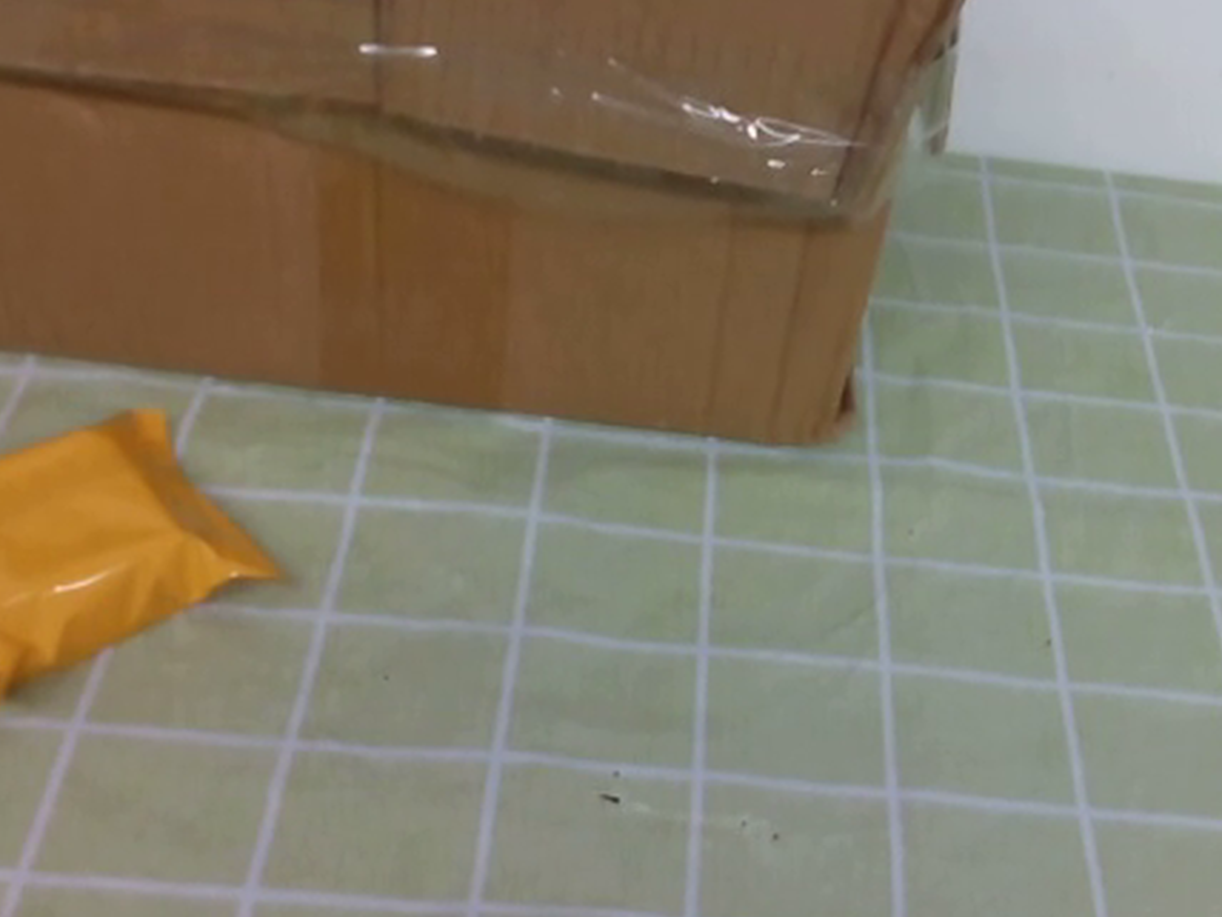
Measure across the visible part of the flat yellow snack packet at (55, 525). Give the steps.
Physical size ~ 5.6 cm
Edge pixels: (22, 450), (110, 648)
Size in pixels = sqrt((110 - 22)**2 + (648 - 450)**2) = 217 px
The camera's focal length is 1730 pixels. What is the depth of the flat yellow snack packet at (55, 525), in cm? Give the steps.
Depth = focal length * physical size / size in pixels = 1730 * 5.6 / 217 = 44.6 cm
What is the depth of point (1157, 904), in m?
0.423
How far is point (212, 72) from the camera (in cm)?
42.9
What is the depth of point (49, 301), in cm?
49.0
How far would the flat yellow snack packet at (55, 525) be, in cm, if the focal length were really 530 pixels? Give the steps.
Depth = focal length * physical size / size in pixels = 530 * 5.6 / 217 = 13.7 cm
